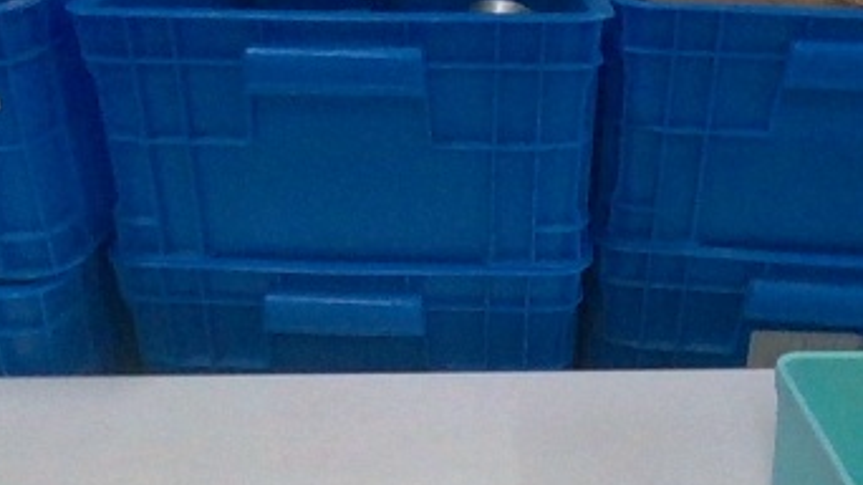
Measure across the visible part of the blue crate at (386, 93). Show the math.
Physical size ~ 28.8 cm
Edge pixels: (102, 93), (594, 93)
Size in pixels = 594 - 102 = 492 px
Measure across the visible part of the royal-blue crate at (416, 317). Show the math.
Physical size ~ 29.1 cm
Edge pixels: (131, 314), (573, 319)
Size in pixels = sqrt((573 - 131)**2 + (319 - 314)**2) = 442 px
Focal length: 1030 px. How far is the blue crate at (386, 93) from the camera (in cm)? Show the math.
Distance from the camera = focal length * physical size / size in pixels = 1030 * 28.8 / 492 = 60.3 cm
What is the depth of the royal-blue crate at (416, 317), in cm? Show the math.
Distance from the camera = focal length * physical size / size in pixels = 1030 * 29.1 / 442 = 67.8 cm
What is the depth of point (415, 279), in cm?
65.3
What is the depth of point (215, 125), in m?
0.606
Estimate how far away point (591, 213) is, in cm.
70.1
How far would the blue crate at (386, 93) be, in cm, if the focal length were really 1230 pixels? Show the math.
Distance from the camera = focal length * physical size / size in pixels = 1230 * 28.8 / 492 = 72.0 cm
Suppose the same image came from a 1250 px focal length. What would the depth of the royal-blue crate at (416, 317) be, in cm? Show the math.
Distance from the camera = focal length * physical size / size in pixels = 1250 * 29.1 / 442 = 82.3 cm
